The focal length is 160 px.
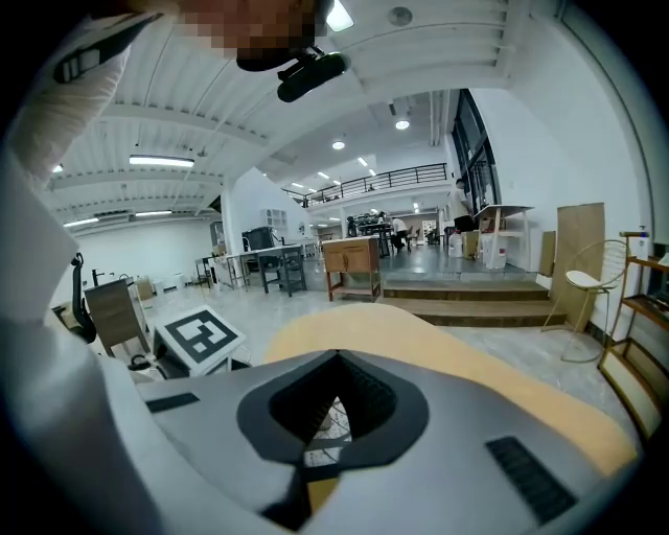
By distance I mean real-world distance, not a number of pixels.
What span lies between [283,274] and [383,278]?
1.765 m

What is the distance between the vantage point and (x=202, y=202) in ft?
12.861

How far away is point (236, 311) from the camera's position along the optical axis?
1.956m

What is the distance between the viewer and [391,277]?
194.5 cm

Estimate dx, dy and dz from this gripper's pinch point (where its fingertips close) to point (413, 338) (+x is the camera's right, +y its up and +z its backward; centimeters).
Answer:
(22.4, -13.4, -29.6)

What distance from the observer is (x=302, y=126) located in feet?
6.262

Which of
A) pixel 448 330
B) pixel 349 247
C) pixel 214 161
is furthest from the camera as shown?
pixel 214 161

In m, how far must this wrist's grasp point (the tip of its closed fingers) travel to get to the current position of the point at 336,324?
0.451

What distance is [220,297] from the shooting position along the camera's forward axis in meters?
2.724

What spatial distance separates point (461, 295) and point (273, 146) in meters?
3.523

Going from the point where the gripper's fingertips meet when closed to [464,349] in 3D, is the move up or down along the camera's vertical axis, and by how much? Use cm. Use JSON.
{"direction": "down", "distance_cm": 14.1}

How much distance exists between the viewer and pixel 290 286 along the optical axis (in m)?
2.363

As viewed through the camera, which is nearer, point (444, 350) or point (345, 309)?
point (444, 350)

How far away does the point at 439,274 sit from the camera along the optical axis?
164.4 centimetres

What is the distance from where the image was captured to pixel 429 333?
407 millimetres

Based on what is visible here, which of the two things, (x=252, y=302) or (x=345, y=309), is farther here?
(x=252, y=302)

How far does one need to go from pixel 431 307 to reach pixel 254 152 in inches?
146.27

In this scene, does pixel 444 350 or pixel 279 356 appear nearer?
pixel 444 350

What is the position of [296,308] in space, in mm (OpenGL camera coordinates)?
(-500, -461, -1911)

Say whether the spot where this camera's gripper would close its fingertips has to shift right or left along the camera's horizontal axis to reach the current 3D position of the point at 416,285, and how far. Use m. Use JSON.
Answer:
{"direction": "right", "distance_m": 0.864}

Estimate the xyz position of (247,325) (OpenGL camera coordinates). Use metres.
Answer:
(-0.977, -0.587, -1.551)

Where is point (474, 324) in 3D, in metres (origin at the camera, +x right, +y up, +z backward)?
(1.084, -0.415, -0.981)

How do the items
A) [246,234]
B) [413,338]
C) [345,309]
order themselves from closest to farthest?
[413,338], [345,309], [246,234]

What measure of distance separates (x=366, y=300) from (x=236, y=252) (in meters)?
3.169

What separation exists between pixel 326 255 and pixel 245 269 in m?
2.353

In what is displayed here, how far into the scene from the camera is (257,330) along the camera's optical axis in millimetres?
1443

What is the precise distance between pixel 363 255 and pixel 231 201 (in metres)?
3.560
